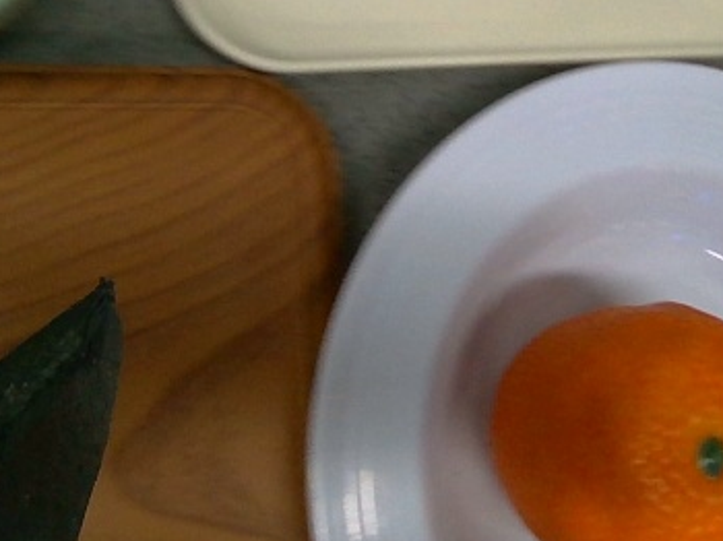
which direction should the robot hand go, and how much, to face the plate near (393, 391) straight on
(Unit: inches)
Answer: 0.3 left, then 3.4 down
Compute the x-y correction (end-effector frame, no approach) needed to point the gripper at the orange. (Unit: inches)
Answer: 1.9 right, then 2.9 down
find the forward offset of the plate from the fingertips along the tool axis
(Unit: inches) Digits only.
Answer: 3.0
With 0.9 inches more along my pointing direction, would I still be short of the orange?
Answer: Yes
